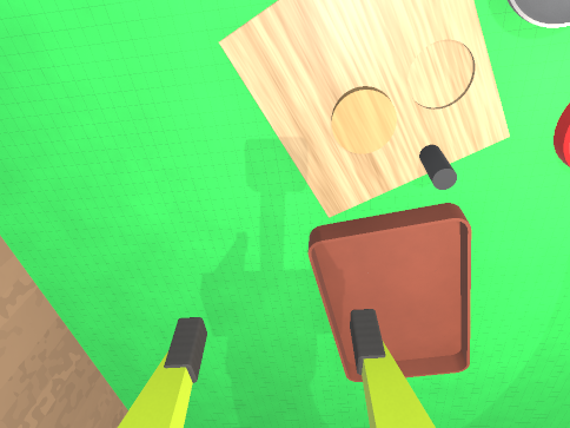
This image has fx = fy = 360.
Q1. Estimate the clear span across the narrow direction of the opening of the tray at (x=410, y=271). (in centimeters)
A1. 15.9 cm.

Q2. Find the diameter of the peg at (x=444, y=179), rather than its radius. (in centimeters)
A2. 1.9 cm.

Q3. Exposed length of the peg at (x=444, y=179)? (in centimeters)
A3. 4.9 cm.

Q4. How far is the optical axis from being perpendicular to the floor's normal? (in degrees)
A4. 57°.

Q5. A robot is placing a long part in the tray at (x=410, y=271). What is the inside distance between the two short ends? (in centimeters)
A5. 24.9 cm.

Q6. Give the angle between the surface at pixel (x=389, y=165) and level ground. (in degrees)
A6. 0°.

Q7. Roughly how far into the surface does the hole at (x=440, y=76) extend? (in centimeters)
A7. 0.5 cm.

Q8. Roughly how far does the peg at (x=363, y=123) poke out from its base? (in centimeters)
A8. 1.1 cm.

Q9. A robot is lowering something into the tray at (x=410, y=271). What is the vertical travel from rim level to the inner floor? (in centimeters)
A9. 2.6 cm.

